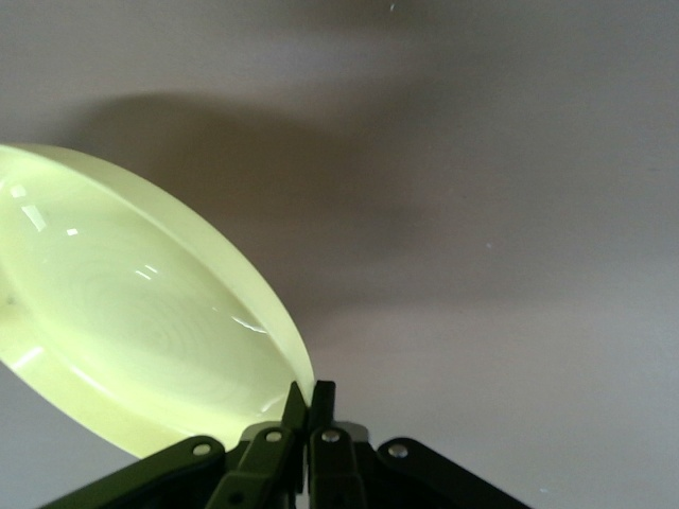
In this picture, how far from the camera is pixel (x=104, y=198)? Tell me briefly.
Estimated at 0.141 m.
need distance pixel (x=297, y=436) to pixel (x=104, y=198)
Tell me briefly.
Straight line: 0.103 m.
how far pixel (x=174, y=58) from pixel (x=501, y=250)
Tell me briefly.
Approximately 0.194 m.
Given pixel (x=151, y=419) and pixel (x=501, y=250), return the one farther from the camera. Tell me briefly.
Pixel (x=501, y=250) is further away.
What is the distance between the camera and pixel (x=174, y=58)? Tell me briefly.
0.177 m from the camera.
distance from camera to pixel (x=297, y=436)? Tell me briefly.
Close to 0.124 m.
